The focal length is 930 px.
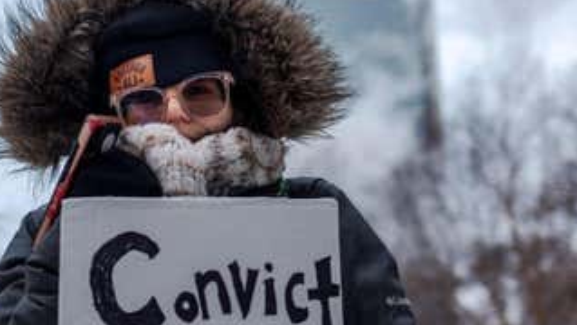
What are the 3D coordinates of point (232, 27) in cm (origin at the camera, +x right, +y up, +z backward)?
(-12, 27, -191)

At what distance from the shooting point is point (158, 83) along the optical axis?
179 cm

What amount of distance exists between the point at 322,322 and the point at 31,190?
991 millimetres

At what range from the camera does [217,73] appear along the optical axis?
1.84 metres

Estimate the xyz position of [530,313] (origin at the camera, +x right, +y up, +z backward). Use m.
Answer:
(5.21, -3.27, -20.55)

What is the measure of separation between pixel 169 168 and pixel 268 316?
1.23ft

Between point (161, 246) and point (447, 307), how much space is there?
2377cm

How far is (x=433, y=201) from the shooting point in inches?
949

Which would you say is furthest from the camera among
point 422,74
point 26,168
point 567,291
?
point 422,74

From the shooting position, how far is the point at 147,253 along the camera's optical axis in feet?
4.29

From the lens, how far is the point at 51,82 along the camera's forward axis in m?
1.93

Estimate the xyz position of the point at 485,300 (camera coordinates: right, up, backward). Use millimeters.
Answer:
(5099, -3604, -24652)

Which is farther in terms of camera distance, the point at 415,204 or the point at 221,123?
the point at 415,204

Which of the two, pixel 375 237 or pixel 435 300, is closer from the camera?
pixel 375 237

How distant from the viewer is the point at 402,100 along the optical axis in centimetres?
7527

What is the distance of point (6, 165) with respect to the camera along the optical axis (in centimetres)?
212

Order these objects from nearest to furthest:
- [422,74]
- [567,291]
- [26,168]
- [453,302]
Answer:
[26,168] → [567,291] → [453,302] → [422,74]

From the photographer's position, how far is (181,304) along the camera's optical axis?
1.30 metres

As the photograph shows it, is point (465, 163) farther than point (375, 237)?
Yes

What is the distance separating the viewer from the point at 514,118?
20.8m

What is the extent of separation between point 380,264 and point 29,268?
611 mm

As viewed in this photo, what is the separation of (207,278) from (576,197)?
16927 millimetres

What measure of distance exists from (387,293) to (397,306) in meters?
0.03
